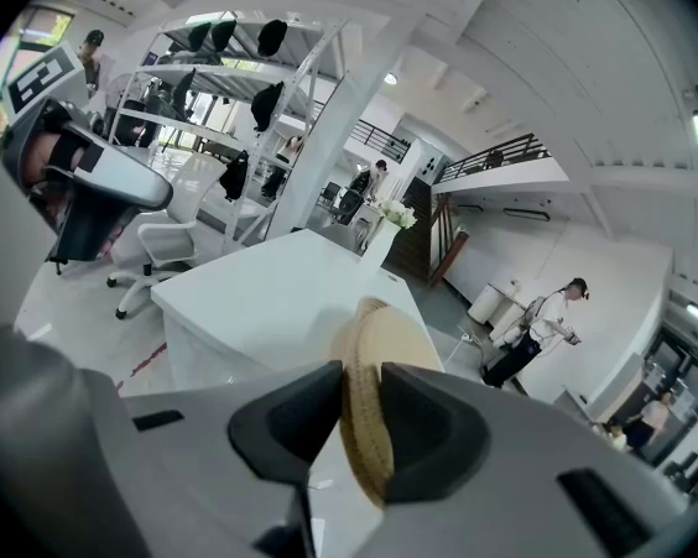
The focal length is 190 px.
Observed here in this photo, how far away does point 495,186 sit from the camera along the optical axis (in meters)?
2.629

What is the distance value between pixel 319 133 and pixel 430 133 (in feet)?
20.384

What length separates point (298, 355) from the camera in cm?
27.6

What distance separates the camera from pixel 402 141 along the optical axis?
17.174ft

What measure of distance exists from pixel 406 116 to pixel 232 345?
755.3 centimetres

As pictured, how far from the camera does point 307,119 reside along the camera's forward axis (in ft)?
3.645

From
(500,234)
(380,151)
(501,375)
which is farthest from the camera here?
(380,151)

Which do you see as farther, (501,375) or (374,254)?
(501,375)

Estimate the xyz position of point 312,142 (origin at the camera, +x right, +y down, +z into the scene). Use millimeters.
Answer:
(-281, -999, 1182)

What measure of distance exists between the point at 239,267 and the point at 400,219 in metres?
0.605

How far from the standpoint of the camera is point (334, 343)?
332 mm

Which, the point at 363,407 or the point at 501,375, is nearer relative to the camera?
the point at 363,407

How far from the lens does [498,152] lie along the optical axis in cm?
311.4

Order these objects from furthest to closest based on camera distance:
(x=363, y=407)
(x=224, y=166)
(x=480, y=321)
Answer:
(x=480, y=321) > (x=224, y=166) > (x=363, y=407)

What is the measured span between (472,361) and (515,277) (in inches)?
77.75

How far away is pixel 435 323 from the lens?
6.992ft

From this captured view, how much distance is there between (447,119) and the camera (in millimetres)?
4493

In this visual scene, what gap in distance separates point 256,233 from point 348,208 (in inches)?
87.16

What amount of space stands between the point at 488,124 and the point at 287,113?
21.885ft

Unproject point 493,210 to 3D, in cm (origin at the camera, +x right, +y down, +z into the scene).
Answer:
(359.3, -170.0, 375.4)

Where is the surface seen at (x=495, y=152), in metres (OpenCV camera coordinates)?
(3.534, -3.078, 3.223)

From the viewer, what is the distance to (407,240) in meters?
4.100
